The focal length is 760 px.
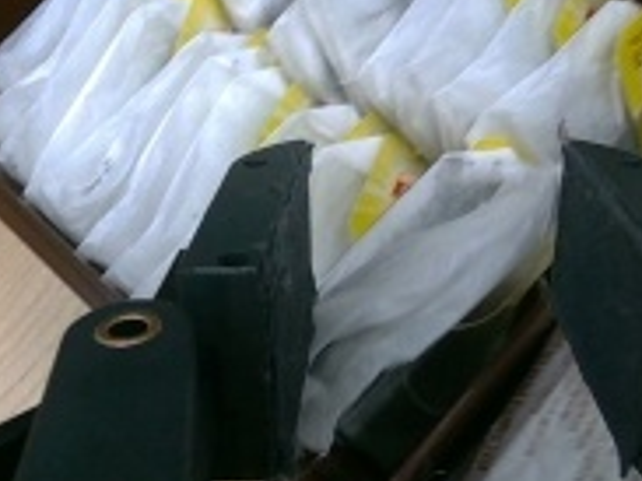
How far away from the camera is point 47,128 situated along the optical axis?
0.151 m

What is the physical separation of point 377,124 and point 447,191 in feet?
0.084

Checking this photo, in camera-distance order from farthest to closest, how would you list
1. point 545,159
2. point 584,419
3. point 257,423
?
point 545,159
point 584,419
point 257,423

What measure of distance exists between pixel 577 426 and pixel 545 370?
0.014 metres

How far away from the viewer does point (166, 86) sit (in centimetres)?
15.5

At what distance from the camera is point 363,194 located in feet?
0.484

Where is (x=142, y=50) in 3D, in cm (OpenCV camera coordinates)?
(-3.6, -3.9, 15.9)

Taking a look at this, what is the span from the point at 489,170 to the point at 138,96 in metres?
0.071

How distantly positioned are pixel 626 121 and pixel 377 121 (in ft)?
0.163

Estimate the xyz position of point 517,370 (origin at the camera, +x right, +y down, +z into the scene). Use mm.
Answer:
(33, 21, 123)

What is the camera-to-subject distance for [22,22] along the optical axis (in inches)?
6.26

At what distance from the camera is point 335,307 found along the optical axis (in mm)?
130

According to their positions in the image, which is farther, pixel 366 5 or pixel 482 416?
pixel 366 5

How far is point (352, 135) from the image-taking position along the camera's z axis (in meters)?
0.154

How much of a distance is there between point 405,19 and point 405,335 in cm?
6.9

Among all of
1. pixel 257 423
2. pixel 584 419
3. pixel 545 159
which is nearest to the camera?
pixel 257 423

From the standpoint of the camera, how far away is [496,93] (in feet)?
0.473

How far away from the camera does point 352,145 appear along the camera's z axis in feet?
0.498

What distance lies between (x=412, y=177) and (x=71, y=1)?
0.258 feet

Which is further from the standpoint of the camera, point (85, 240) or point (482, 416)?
point (85, 240)

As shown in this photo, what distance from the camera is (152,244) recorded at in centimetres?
14.2

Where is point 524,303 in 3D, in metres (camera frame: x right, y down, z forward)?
(0.035, 0.011, 0.129)

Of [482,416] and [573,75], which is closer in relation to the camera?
[482,416]
